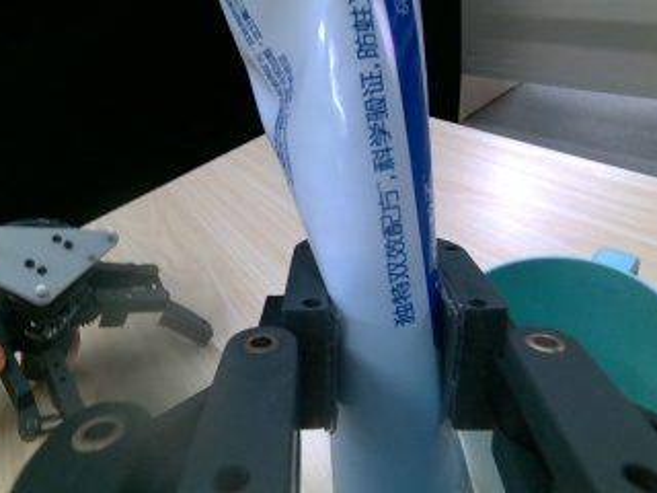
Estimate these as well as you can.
What's the 3D distance the point at <596, 126> to the point at <405, 255>?
Answer:
That's roughly 189.5 centimetres.
What's the 3D distance the point at <582, 48> to the teal cup located at <608, 321>?
Answer:
That's roughly 149.5 centimetres.
What's the 3D distance the point at <440, 220> to the point at <588, 153>?
Answer:
That's roughly 142.3 centimetres.
What's the 3D distance the point at <1, 374> to the point at <577, 40>?
Answer:
That's roughly 162.3 centimetres.
Quick one: the point at <440, 220> or the teal cup located at <608, 321>, which is farther out from the camera?
Answer:
It's the point at <440, 220>.
does the camera sit more than 13 centimetres from the point at <1, 374>
Answer:
Yes.
Which is farther out, the point at <596, 126> or the point at <582, 48>?
Answer:
The point at <596, 126>.
